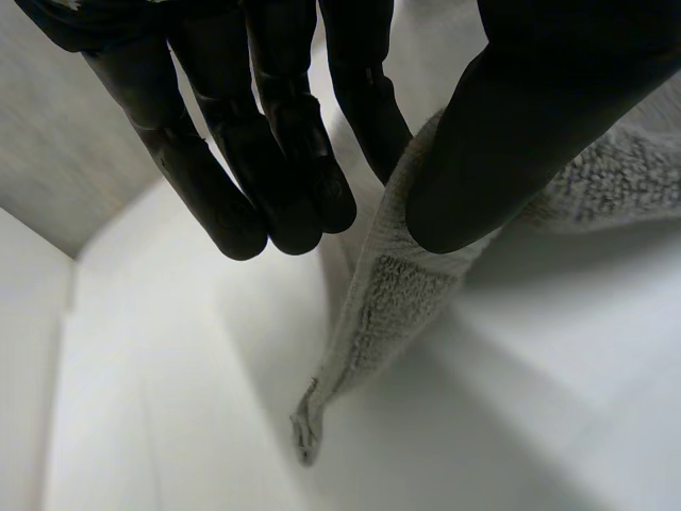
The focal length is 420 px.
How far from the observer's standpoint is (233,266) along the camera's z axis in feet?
0.938

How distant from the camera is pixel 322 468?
0.152 m

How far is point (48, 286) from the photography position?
0.421m

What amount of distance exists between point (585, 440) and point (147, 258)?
0.372 m

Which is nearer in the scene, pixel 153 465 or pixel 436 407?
pixel 436 407

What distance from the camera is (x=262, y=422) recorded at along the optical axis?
0.592 feet

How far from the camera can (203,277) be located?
302 mm

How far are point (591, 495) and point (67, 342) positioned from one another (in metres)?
0.389

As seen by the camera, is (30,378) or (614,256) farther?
(30,378)

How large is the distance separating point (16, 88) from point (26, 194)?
11.6 centimetres

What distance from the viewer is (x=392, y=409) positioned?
15.2cm

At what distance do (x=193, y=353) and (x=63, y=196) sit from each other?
38.7cm

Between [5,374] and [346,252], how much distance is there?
25.8 cm

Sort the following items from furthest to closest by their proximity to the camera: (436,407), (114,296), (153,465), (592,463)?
1. (114,296)
2. (153,465)
3. (436,407)
4. (592,463)

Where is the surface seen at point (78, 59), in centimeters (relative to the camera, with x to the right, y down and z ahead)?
(-29.4, -22.3, 46.1)

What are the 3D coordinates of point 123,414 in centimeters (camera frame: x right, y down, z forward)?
(-12.6, 9.0, 24.0)

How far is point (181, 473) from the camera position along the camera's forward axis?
0.612ft

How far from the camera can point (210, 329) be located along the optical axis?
0.825 feet

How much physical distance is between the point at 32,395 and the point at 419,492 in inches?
11.47

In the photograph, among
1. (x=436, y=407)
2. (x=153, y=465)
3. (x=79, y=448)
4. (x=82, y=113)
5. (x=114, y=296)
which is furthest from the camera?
(x=82, y=113)

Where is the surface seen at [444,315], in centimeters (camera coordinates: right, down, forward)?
(4.1, 2.2, 16.6)

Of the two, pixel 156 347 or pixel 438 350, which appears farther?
pixel 156 347

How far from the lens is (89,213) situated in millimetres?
526
